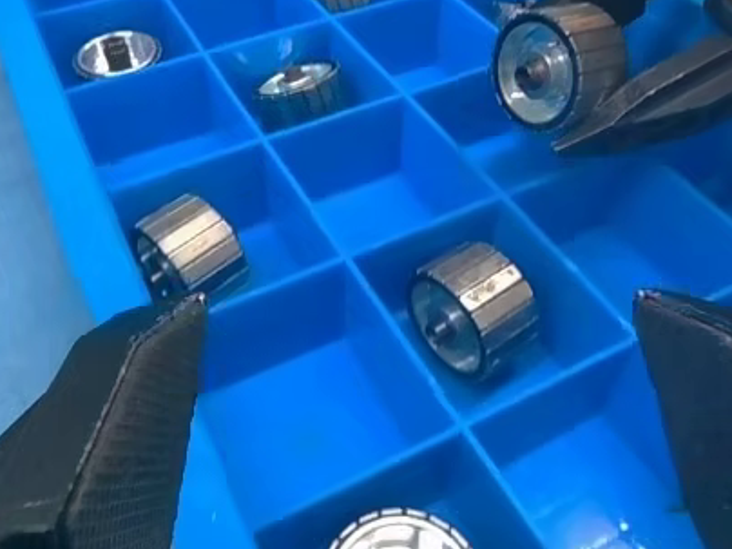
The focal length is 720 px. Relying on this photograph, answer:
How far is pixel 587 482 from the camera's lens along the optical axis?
0.652ft

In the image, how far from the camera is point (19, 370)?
0.213m

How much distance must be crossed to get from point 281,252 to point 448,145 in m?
0.067

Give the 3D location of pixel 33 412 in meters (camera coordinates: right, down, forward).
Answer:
(-0.033, 0.014, 0.070)

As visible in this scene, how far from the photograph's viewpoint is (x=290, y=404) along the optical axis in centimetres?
21.0

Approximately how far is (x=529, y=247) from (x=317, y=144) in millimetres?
81

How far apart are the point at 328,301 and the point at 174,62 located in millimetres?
111

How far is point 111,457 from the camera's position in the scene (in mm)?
67

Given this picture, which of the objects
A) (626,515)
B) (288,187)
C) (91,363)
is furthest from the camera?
(288,187)

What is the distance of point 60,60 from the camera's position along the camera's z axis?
0.278m

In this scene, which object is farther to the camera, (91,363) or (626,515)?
(626,515)

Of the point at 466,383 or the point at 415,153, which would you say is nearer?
the point at 466,383

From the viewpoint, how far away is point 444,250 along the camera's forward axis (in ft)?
0.728

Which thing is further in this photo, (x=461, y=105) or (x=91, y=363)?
(x=461, y=105)

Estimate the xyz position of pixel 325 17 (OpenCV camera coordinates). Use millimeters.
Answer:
(-17, -104, 282)

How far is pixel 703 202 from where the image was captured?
22.4 centimetres

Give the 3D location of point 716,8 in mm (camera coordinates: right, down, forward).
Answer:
(109, -83, 220)

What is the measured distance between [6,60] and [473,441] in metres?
0.200

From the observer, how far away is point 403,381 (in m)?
0.195

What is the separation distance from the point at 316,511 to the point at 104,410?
0.334 ft

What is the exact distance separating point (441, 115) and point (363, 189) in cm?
4.0

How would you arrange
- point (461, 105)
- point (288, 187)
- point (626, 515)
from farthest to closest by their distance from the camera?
point (461, 105)
point (288, 187)
point (626, 515)

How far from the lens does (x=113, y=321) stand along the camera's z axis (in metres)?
0.087
